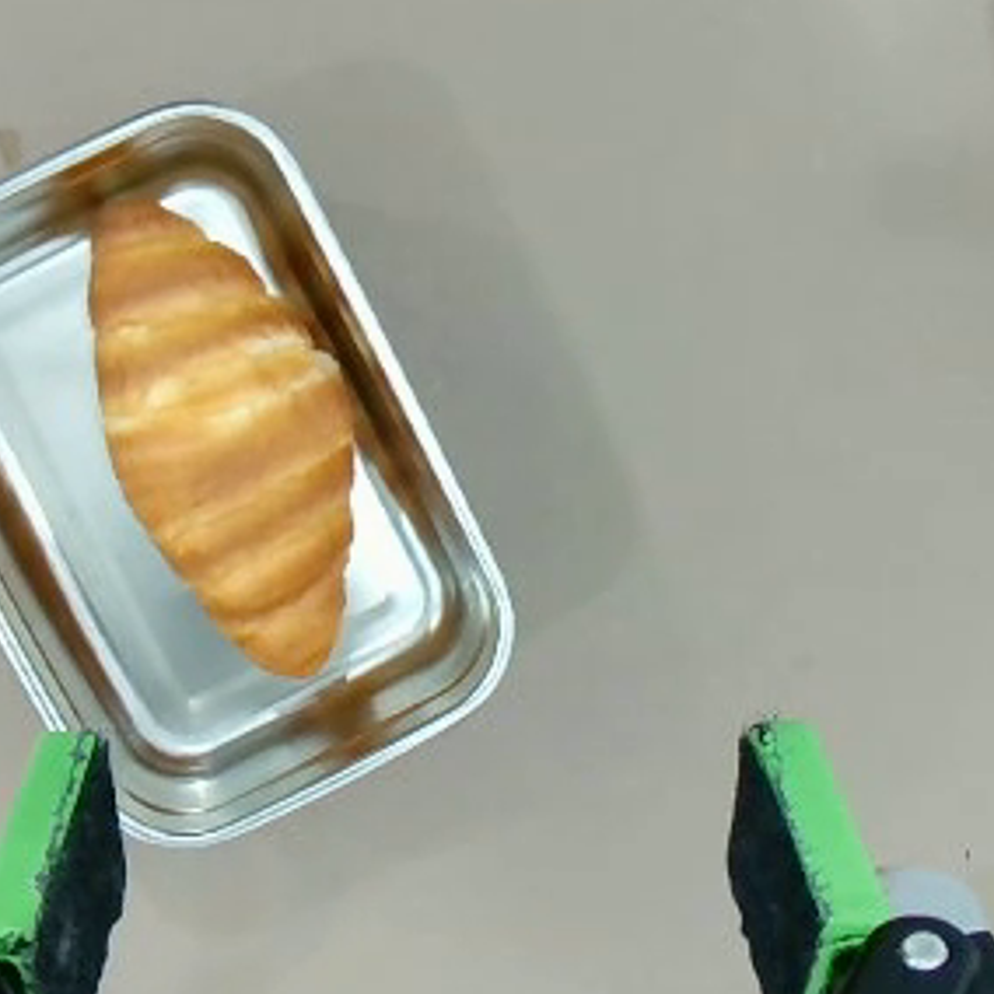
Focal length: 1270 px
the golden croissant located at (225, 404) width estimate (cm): 7
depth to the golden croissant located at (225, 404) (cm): 34
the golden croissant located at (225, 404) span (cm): 13
